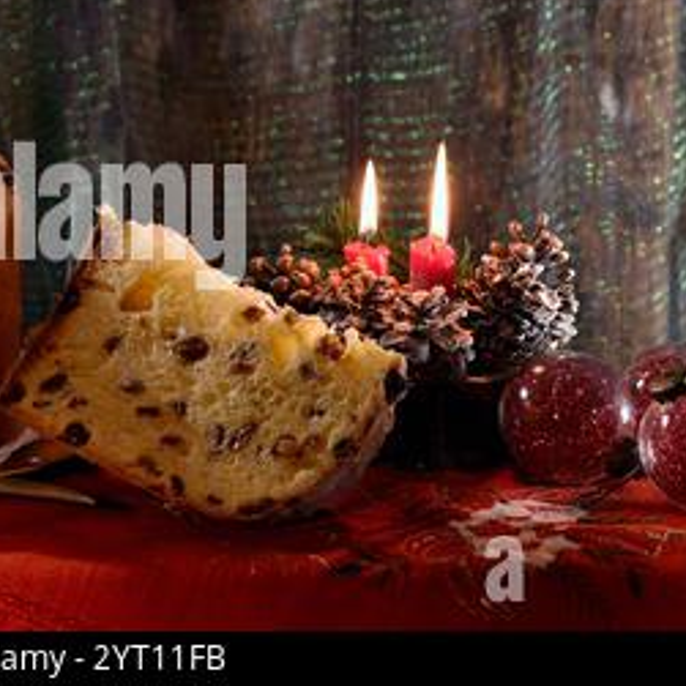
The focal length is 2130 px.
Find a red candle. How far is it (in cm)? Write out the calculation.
Position in the image: (435, 241)
Edges: (430, 288), (444, 143)
Span in pixels = sqrt((444 - 430)^2 + (288 - 143)^2) = 146 px
Real span: about 6.4 cm
Depth = focal length * real span / span in pixels = 2130 * 6.4 / 146 = 93.4 cm
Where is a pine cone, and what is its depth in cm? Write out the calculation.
Position in the image: (520, 299)
Edges: (501, 370), (545, 217)
Span in pixels = sqrt((545 - 501)^2 + (370 - 217)^2) = 159 px
Real span: about 6.9 cm
Depth = focal length * real span / span in pixels = 2130 * 6.9 / 159 = 92.4 cm
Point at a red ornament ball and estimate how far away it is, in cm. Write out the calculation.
Position in the image: (569, 419)
Edges: (506, 386), (635, 460)
Span in pixels = sqrt((635 - 506)^2 + (460 - 386)^2) = 149 px
Real span: about 6.1 cm
Depth = focal length * real span / span in pixels = 2130 * 6.1 / 149 = 87.2 cm
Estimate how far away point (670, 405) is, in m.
0.842
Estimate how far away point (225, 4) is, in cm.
120.5
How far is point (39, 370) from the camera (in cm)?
85.1
